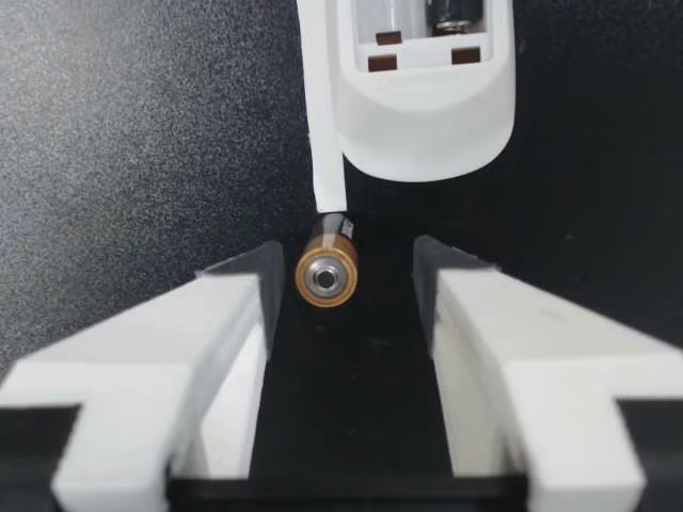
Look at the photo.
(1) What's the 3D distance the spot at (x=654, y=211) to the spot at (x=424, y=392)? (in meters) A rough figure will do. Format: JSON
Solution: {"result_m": 0.08}
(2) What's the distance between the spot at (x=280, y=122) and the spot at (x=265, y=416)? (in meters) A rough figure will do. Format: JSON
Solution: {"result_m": 0.09}
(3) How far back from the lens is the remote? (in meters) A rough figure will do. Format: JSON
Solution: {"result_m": 0.16}
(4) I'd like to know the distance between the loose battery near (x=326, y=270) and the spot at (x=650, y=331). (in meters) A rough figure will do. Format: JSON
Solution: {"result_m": 0.11}
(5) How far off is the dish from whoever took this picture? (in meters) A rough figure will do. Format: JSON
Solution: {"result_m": null}
